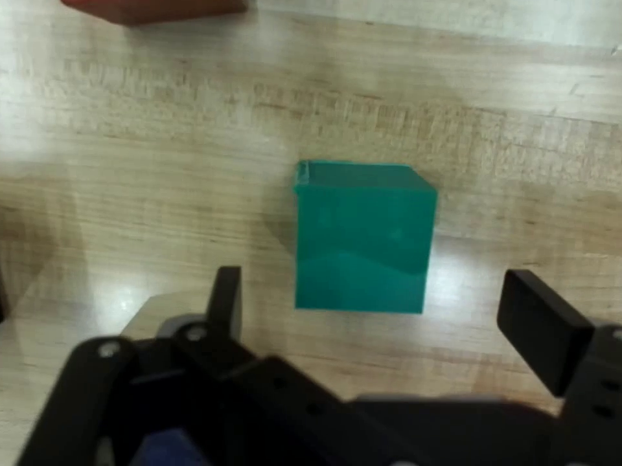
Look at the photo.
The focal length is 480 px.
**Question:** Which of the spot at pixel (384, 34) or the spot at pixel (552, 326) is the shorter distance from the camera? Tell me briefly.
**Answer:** Looks like the spot at pixel (552, 326).

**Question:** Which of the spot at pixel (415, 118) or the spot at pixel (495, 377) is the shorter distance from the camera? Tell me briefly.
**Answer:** Looks like the spot at pixel (415, 118).

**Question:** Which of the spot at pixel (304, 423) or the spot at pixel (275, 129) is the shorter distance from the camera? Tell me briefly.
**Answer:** Looks like the spot at pixel (304, 423).

